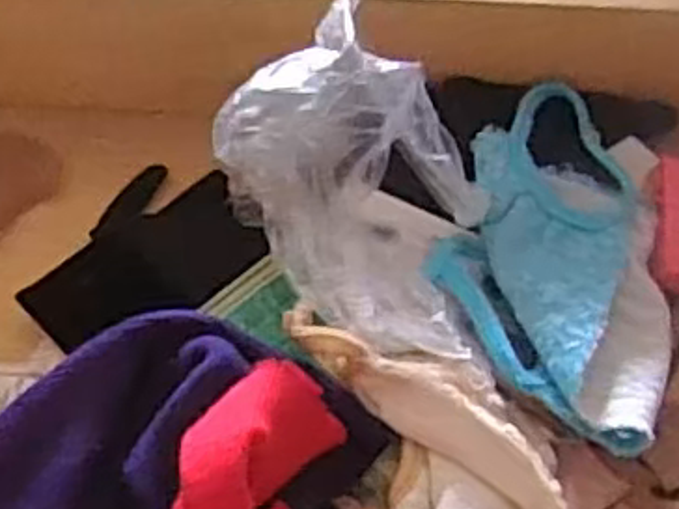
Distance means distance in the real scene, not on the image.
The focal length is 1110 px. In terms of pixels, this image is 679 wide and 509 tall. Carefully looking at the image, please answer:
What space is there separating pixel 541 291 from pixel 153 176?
0.693ft

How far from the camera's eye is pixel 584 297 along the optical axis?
490mm

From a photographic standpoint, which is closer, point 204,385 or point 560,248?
point 204,385

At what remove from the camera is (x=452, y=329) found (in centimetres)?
48.0

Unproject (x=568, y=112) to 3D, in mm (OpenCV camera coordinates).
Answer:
(114, -71, 557)

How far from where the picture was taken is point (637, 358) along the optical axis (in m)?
0.48

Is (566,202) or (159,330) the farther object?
(566,202)

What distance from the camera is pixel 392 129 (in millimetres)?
487

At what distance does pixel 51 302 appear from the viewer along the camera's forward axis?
0.52 m

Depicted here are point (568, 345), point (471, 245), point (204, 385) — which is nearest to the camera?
point (204, 385)

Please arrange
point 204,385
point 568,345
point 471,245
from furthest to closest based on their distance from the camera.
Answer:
1. point 471,245
2. point 568,345
3. point 204,385

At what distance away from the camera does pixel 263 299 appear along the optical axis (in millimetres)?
504

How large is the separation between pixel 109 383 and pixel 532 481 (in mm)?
171

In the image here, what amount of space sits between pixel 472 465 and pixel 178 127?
25.0cm

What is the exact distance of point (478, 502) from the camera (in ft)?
1.47

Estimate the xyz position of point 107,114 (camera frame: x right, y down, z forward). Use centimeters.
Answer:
(-12.6, -7.6, 60.0)

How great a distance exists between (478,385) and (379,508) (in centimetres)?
6.5

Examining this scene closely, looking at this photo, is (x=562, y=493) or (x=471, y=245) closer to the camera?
(x=562, y=493)

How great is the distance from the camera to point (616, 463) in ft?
1.53

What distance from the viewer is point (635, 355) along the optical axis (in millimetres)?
486

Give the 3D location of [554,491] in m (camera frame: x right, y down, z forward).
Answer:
(0.084, 0.093, 0.437)

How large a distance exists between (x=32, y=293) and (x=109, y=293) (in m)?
0.04

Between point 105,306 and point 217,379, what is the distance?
4.32 inches
